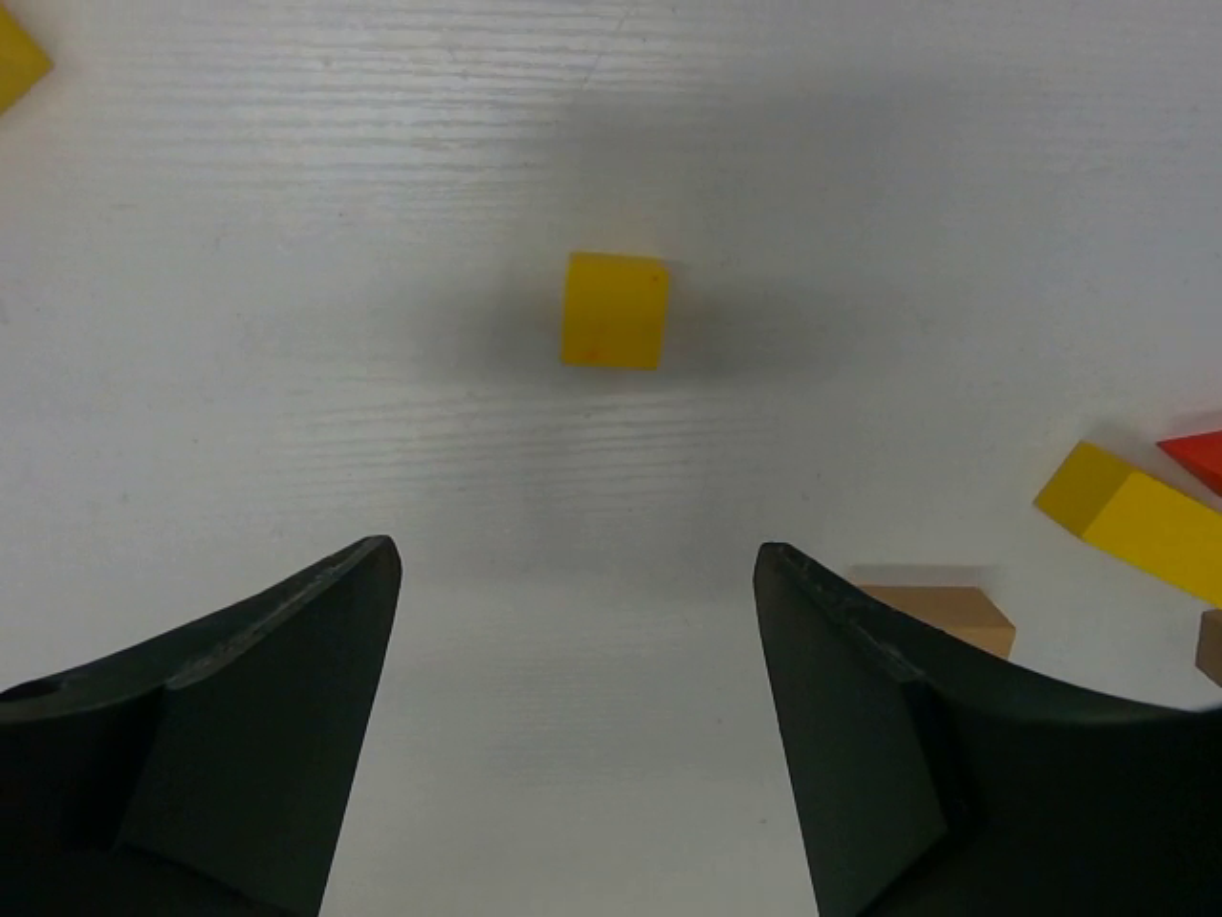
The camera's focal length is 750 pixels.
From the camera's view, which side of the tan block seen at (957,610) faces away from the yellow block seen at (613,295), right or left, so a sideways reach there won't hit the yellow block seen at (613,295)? right
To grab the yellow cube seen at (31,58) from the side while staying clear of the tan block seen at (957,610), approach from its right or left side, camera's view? left
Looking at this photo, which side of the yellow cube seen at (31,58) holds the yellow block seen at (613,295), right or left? right
